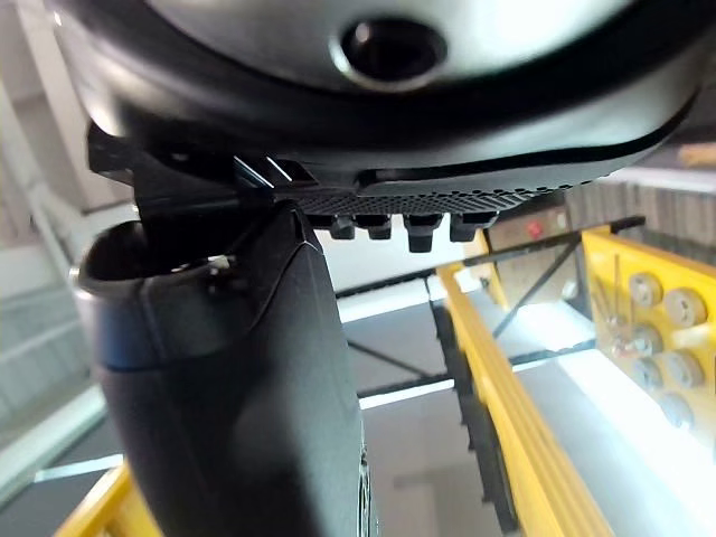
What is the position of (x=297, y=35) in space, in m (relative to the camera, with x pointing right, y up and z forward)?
(-0.009, 0.030, 0.042)

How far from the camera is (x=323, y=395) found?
76 mm

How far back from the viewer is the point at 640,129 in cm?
5.5

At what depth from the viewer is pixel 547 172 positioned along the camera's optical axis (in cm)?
6.6

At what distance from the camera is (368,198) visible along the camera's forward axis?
0.289ft

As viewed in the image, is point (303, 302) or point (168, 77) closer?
point (168, 77)

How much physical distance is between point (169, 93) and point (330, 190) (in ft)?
0.125

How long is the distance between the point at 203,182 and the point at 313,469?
0.195 feet

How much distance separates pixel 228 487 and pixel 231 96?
0.062 m

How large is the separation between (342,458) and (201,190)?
2.73 inches

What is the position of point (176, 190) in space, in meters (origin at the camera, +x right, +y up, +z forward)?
(-0.035, 0.015, 0.061)

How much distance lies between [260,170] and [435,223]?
0.087m

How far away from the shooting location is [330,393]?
8.1 cm

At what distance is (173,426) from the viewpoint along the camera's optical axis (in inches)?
2.06

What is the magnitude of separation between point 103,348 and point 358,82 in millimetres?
54

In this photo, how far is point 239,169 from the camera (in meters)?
0.063

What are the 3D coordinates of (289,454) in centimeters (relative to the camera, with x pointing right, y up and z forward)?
(-1.4, -3.3, 6.2)

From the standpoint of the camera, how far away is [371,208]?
10.2 cm

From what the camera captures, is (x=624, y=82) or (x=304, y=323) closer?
(x=624, y=82)

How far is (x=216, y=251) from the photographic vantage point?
2.49 inches
